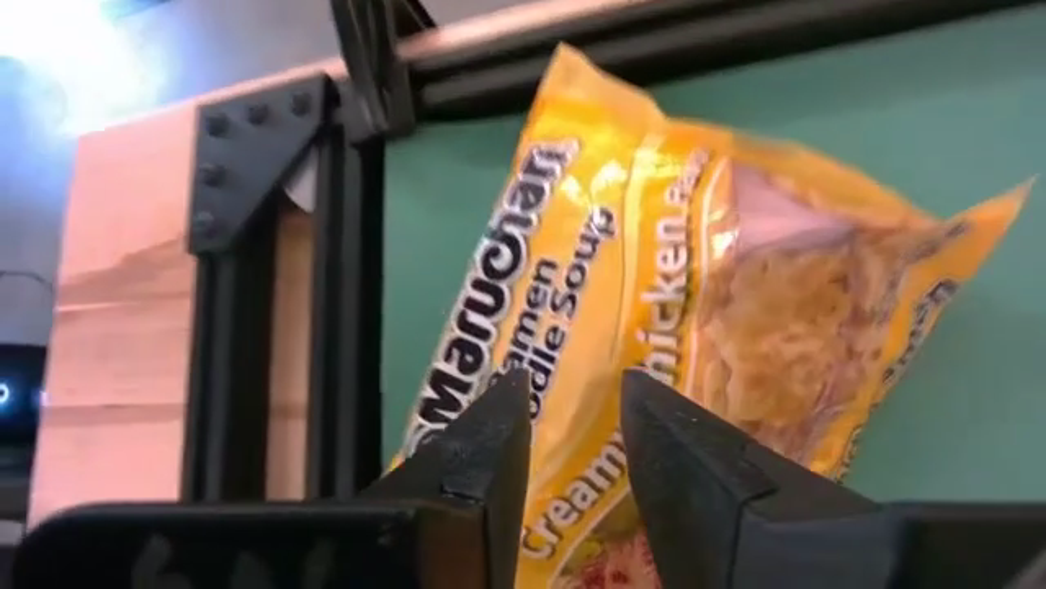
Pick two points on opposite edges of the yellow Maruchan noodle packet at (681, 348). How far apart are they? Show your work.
Real span ≈ 10.7 cm
Edges: (469, 265), (867, 421)
Span in pixels = sqrt((867 - 469)^2 + (421 - 265)^2) = 427 px
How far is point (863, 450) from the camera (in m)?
0.14
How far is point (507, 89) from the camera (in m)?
0.18
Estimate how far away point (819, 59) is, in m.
0.16
